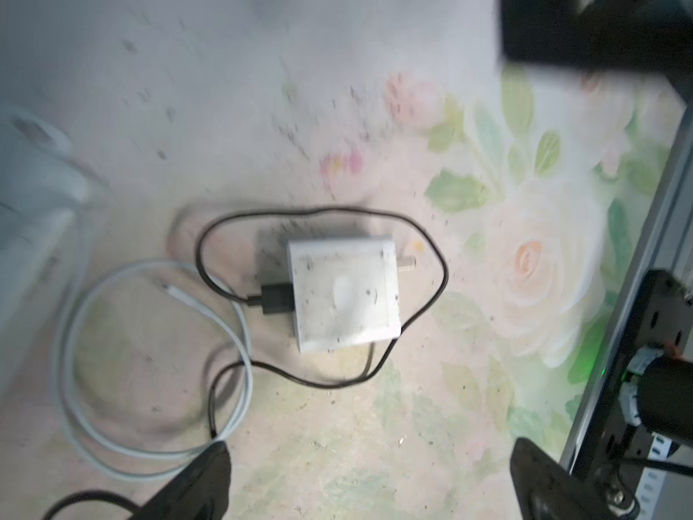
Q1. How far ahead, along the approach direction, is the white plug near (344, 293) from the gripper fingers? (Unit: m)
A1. 0.066 m from the fingertips.

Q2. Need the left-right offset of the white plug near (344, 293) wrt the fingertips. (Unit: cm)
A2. Around 1.3 cm left.

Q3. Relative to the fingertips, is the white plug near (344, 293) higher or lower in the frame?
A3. The white plug near (344, 293) is higher in the frame.

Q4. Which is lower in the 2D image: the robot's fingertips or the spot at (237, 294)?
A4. In the 2D image, the robot's fingertips appear lower than the spot at (237, 294).

